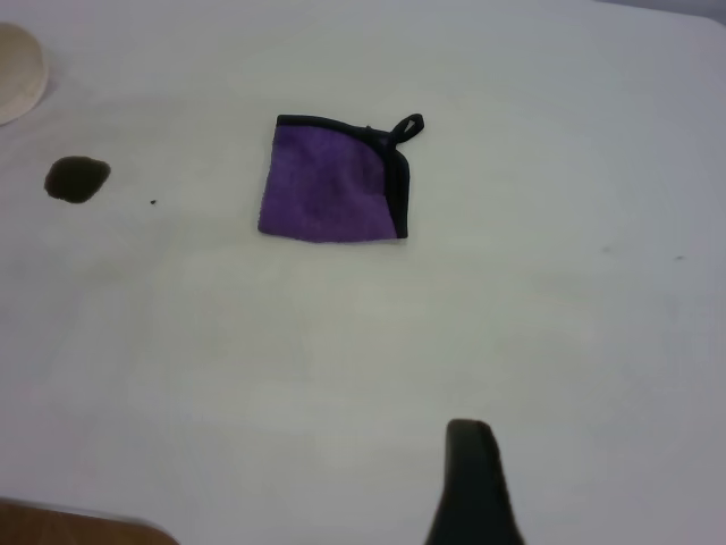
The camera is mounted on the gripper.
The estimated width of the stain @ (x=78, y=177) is 4.7 centimeters.
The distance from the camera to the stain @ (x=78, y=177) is 58.1 centimeters.
